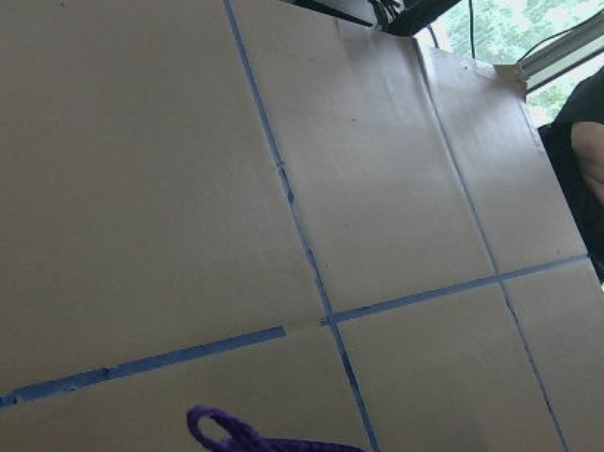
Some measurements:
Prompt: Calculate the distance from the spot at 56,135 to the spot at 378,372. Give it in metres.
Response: My estimate is 0.395m.

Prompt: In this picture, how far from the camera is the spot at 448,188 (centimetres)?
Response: About 99.7cm from the camera.

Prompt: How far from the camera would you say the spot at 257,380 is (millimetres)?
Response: The spot at 257,380 sits about 592mm away.

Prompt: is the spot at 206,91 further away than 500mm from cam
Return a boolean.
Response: True

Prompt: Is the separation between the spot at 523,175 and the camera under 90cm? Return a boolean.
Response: False

